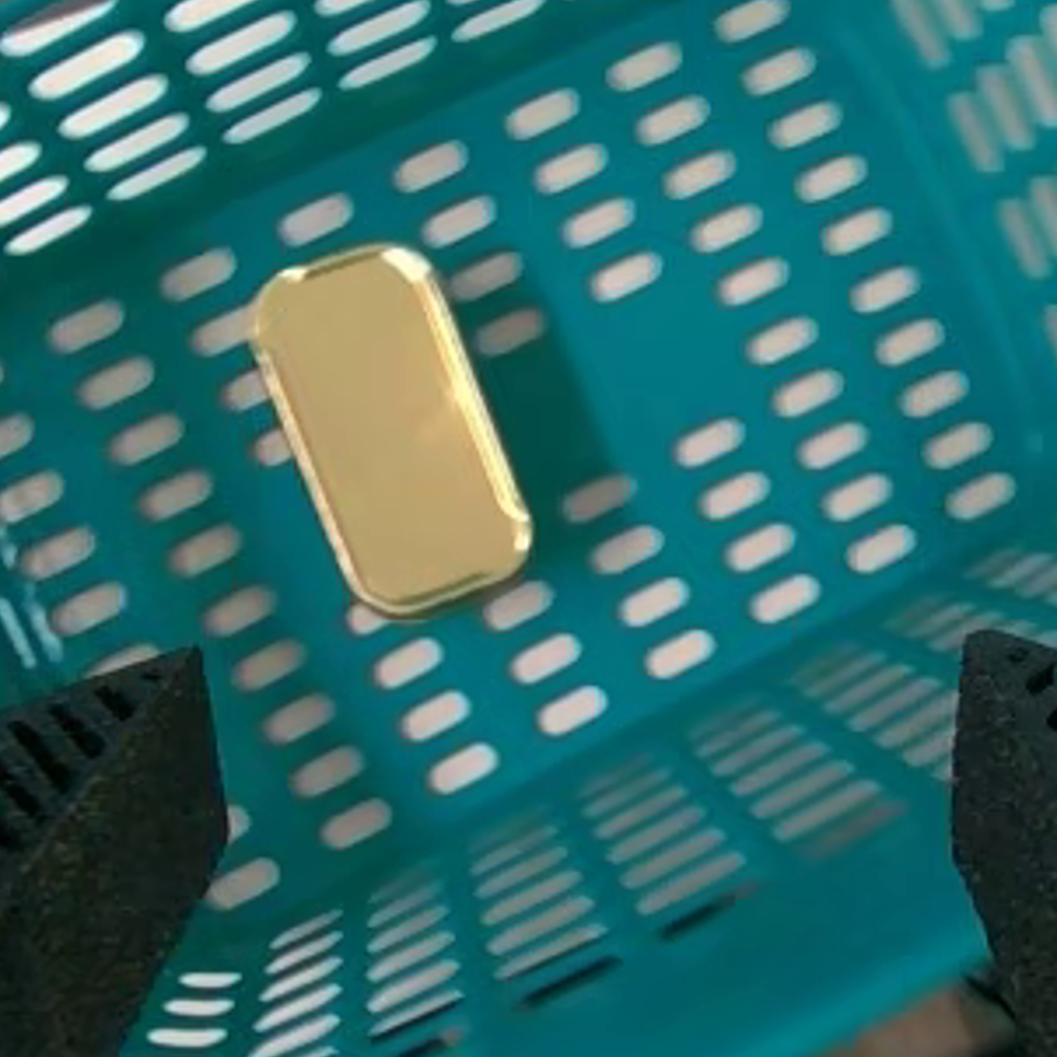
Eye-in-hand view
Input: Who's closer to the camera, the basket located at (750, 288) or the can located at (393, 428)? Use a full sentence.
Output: Out of the basket located at (750, 288) and the can located at (393, 428), closest to the camera is the can.
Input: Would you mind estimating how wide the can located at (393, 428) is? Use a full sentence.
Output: The physical width of the can located at (393, 428) comes out to 5.1 centimetres.
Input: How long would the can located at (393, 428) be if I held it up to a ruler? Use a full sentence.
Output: The span of the can located at (393, 428) along its longest direction is 9.5 centimetres.
